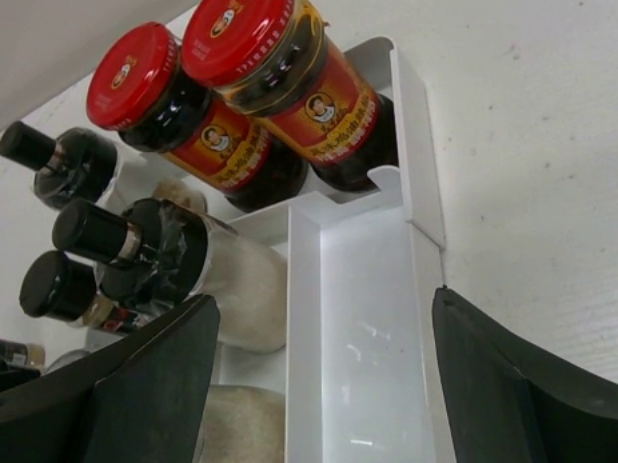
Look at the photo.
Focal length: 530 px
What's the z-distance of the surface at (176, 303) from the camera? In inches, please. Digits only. 10.1
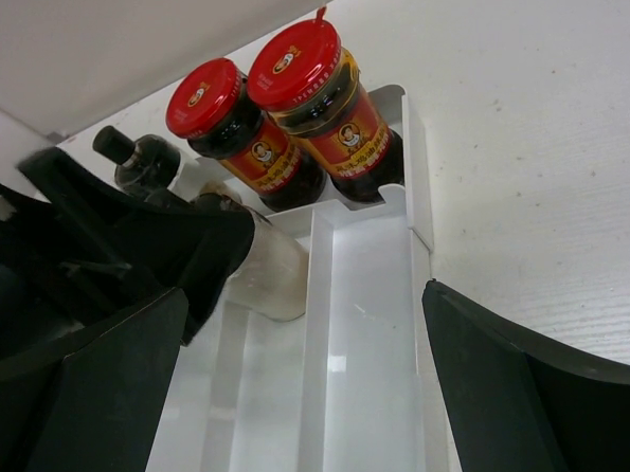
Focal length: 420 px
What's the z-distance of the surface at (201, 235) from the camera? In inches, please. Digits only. 8.4
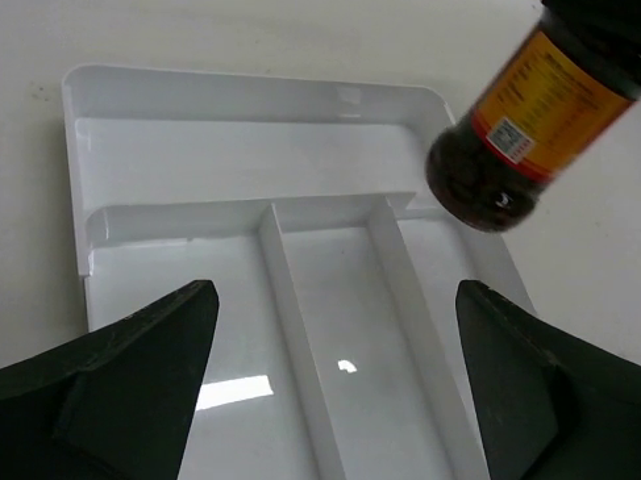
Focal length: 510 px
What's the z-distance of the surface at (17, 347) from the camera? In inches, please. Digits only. 10.1
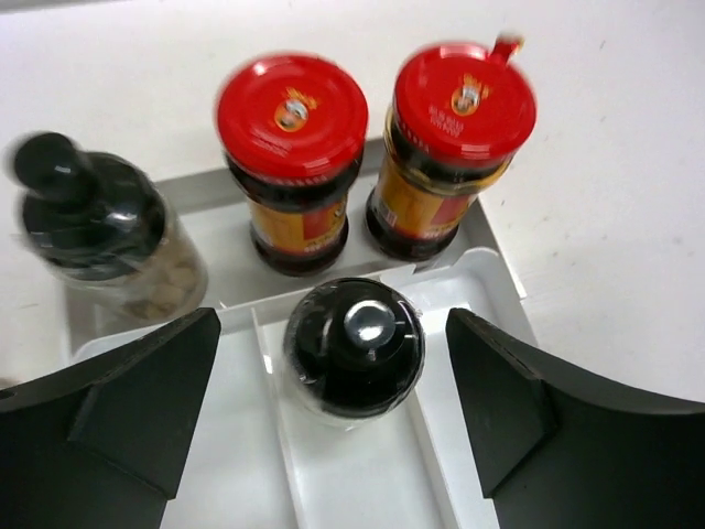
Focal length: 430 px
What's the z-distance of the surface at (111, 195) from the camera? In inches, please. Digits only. 7.4
